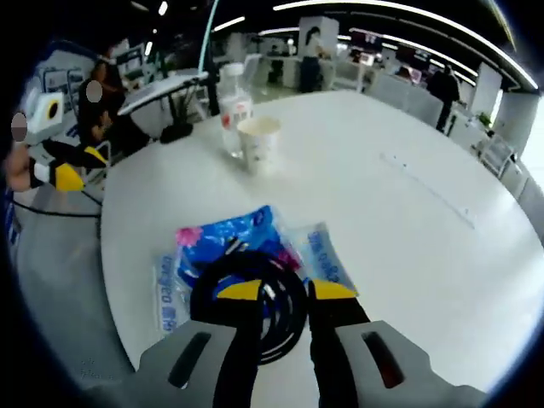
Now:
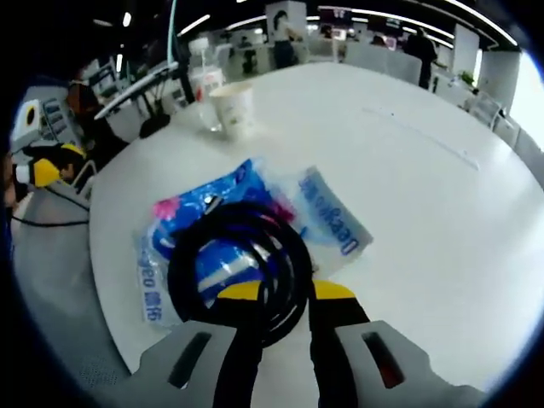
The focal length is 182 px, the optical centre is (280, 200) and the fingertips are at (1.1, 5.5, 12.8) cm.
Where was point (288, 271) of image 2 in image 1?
[288, 308]
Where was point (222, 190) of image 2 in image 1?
[241, 231]
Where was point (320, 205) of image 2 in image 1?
[322, 259]
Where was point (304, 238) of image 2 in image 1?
[305, 285]
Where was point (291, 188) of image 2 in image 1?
[300, 240]
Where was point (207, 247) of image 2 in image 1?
[225, 280]
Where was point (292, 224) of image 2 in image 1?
[298, 271]
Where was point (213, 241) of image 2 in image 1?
[230, 276]
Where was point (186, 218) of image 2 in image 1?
[206, 250]
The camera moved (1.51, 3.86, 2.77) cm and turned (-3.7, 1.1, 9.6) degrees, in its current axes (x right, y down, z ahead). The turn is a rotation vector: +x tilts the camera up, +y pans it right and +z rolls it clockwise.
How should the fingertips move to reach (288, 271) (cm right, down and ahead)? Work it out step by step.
In image 1: (288, 308)
Lens distortion: too large to triangulate
Depth by eye ≈ 12.0 cm
Right of the camera ≈ 0.6 cm
Down from the camera ≈ 5.0 cm
Offset = (right, down, depth) − fingertips = (0.6, 5.0, 12.0) − (1.1, 5.5, 12.8) = (-0.5, -0.5, -0.8) cm
Would the fingertips close on that exact spot? yes
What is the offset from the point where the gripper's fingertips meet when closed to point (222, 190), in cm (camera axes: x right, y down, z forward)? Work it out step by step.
In image 1: (241, 231)
Lens distortion: small
Without the rotation = (241, 231) rotated by (3.7, -1.1, -9.6) degrees = (242, 225)
Parallax in y = 225 − 190 = 35 px
Pixels from centre = 225 − 200 = 25 px
Depth = (focal length × move down − pixels from centre × move ahead) / parallax = (182 × 3.86 − 25 × 2.77) / 35 = (702.52 − 69.25) / 35 = 633.27 / 35 = 18.1 cm
Right of the camera = (x − centre x) × depth / focal length = (222 − 280) × 18.1 / 182 = -5.8 cm
Down from the camera = (y − centre y) × depth / focal length = (190 − 200) × 18.1 / 182 = -1.0 cm
Offset = (right, down, depth) − fingertips = (-5.8, -1.0, 18.1) − (1.1, 5.5, 12.8) = (-6.9, -6.5, 5.3) cm
Would the fingertips close on that exact spot? no
